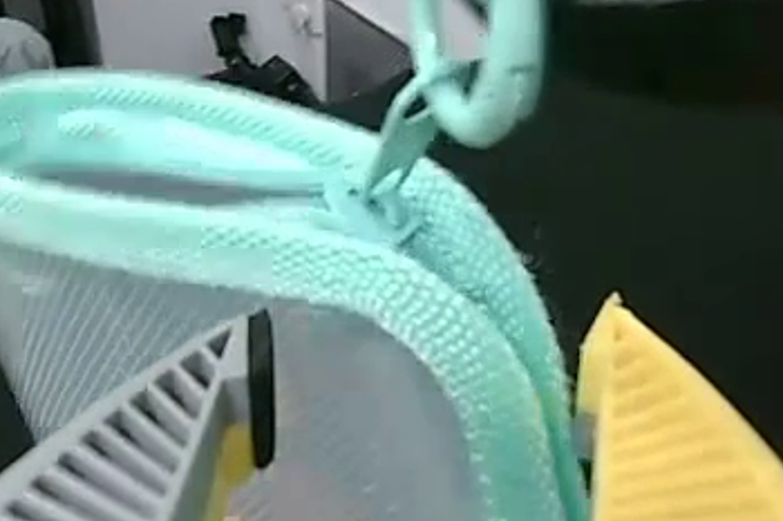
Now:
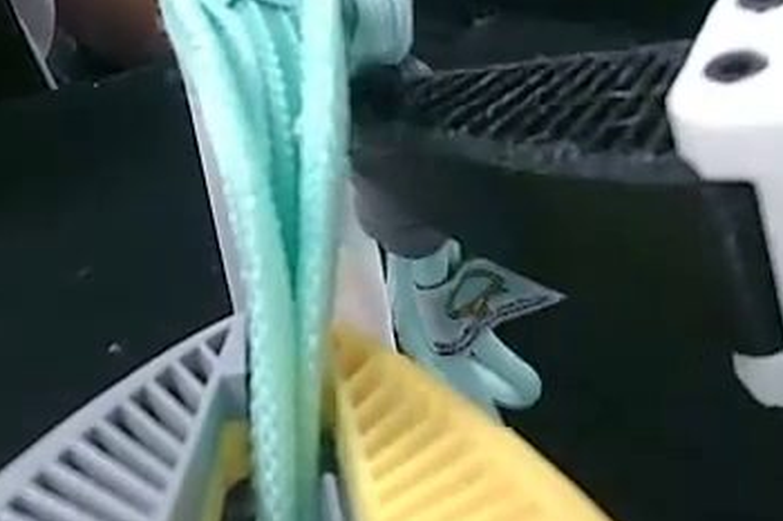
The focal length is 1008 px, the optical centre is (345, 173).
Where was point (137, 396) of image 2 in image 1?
on the gripper
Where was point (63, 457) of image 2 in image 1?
on the gripper
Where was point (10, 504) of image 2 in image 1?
on the gripper
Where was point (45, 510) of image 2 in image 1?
on the gripper
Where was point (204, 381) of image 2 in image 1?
on the gripper
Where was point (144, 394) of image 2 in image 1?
on the gripper
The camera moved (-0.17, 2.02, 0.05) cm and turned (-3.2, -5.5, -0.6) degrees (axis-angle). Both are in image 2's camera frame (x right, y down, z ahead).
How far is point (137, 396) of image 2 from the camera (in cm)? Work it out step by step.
In image 1: it moves with the camera, so can't triangulate
Depth by eye ≈ 12.3 cm
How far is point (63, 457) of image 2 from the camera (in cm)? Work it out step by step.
In image 1: it moves with the camera, so can't triangulate
Depth by eye ≈ 11.0 cm
